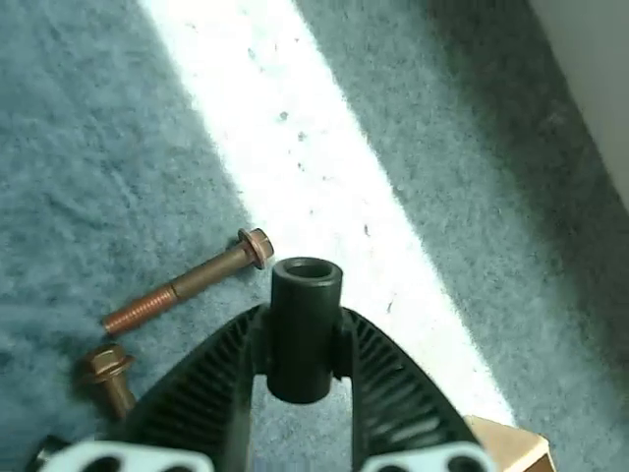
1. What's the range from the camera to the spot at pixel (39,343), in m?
0.168 m
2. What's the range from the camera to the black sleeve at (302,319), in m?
0.112 m
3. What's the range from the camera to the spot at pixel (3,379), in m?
0.162 m
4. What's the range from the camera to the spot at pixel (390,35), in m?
0.258 m
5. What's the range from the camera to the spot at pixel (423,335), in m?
0.243 m
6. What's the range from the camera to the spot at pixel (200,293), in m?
0.195 m
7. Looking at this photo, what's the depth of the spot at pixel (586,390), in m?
0.292 m
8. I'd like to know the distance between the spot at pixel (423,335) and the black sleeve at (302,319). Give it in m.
0.148 m
